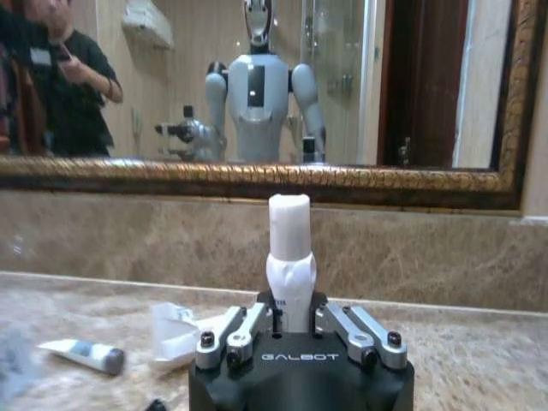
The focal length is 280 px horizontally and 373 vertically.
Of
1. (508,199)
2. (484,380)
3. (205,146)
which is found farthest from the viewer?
(205,146)

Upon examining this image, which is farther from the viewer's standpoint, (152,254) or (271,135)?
(271,135)

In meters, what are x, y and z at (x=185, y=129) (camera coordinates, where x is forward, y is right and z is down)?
(1.088, -0.356, -0.242)

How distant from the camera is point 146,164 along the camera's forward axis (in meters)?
0.49

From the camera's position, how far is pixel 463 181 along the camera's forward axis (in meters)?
0.44

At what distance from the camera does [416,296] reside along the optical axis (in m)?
0.48

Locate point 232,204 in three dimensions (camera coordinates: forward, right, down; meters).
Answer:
(0.498, -0.078, -0.010)

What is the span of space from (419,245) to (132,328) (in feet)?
1.54

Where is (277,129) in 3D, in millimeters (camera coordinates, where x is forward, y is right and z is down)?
(1300, 7, -288)

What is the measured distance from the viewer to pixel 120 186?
512 millimetres

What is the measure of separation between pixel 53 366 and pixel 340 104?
8.500ft

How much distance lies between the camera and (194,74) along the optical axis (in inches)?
110.02

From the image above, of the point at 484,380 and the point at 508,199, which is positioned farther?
the point at 508,199

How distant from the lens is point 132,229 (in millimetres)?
524

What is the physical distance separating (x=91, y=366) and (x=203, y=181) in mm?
258

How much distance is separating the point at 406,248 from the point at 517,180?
183 mm

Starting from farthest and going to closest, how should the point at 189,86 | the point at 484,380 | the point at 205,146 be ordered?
the point at 189,86
the point at 205,146
the point at 484,380

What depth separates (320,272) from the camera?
49.5 cm

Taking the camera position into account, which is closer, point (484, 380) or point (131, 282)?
point (484, 380)

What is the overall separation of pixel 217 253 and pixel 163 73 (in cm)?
268.5

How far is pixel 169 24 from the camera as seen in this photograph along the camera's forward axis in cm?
260.6

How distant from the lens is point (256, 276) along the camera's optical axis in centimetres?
50.8

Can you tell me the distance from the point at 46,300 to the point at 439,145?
4.494 feet
